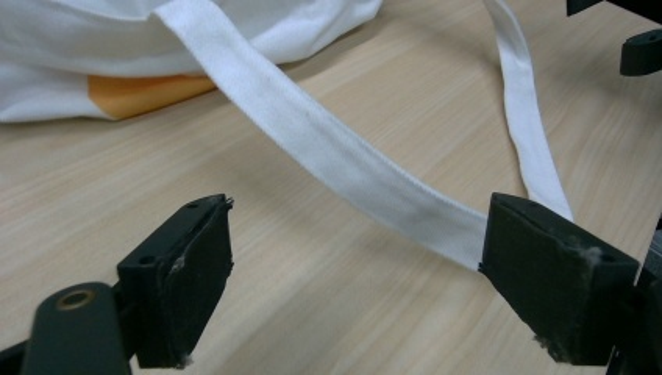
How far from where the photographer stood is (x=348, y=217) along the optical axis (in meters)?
0.18

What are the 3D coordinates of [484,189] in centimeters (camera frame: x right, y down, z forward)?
(9.2, 0.2, 20.1)

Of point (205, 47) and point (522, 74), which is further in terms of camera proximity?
point (522, 74)

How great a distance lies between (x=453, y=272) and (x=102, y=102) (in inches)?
8.15

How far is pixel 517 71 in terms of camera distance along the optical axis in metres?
0.26

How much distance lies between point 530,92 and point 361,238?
0.584 feet

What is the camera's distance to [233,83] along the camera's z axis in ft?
0.47

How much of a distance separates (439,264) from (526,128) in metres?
0.12

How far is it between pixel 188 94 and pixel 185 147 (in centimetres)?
3.7

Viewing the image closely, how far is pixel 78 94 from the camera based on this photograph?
0.581 ft

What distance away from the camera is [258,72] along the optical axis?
0.465 feet

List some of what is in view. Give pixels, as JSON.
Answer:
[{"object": "strap", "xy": [328, 149]}]

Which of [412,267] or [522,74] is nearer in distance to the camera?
[412,267]

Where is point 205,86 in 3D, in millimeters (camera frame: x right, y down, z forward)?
(-75, -61, 204)

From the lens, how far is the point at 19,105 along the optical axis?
16.8cm

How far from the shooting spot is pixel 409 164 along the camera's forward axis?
20.1 centimetres

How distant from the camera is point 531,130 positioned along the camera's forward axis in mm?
230
